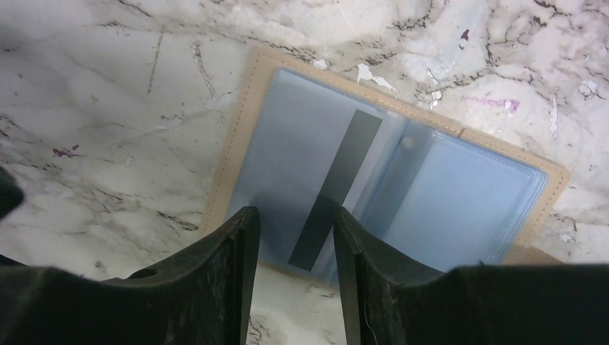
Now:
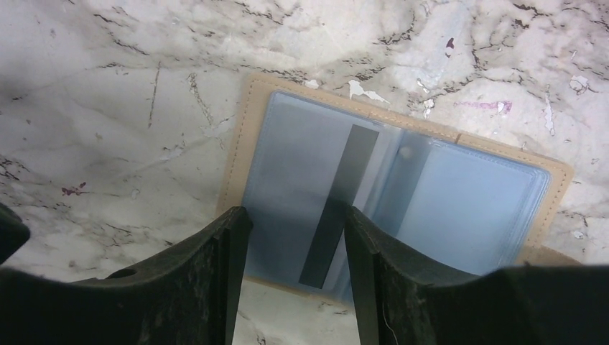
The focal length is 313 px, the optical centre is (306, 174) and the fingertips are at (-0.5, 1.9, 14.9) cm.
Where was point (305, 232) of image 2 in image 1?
[298, 215]
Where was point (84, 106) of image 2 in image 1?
[81, 65]
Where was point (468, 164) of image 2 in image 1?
[469, 159]
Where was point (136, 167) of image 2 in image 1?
[131, 134]
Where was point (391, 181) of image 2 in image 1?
[389, 171]
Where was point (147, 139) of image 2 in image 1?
[145, 105]
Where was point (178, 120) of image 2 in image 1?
[179, 89]
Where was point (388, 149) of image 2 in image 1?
[390, 138]
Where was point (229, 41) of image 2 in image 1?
[238, 10]
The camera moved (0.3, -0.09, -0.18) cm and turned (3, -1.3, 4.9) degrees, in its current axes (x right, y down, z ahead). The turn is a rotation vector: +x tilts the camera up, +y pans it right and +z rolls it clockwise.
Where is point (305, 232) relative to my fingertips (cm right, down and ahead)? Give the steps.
Match in image 1: (298, 215)
Lens distortion: small
Without the rotation = (298, 215) rotated by (-3, 1.3, -4.9) degrees = (309, 232)
Parallax in x = 309 - 305 = 4 px, too small to triangulate
Depth by eye ≈ 15.9 cm
Right of the camera = (x - centre x) × depth / focal length = (305 - 306) × 15.9 / 313 = -0.1 cm
Down from the camera = (y - centre y) × depth / focal length = (232 - 174) × 15.9 / 313 = 2.9 cm
From the fingertips = (right, down, depth) - fingertips = (-0.1, 2.9, 15.9) - (-0.5, 1.9, 14.9) = (0.4, 1.0, 1.0) cm
Between the fingers? maybe
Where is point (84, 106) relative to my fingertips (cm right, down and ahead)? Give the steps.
Match in image 1: (81, 65)
Lens distortion: small
Without the rotation = (81, 65) rotated by (-3, 1.3, -4.9) degrees = (87, 103)
Parallax in x = 87 - 84 = 3 px, too small to triangulate
Depth by eye ≈ 15.2 cm
Right of the camera ≈ -11.0 cm
Down from the camera ≈ -3.4 cm
From the fingertips = (right, down, depth) - fingertips = (-11.0, -3.4, 15.2) - (-0.5, 1.9, 14.9) = (-10.5, -5.3, 0.3) cm
Between the fingers? no
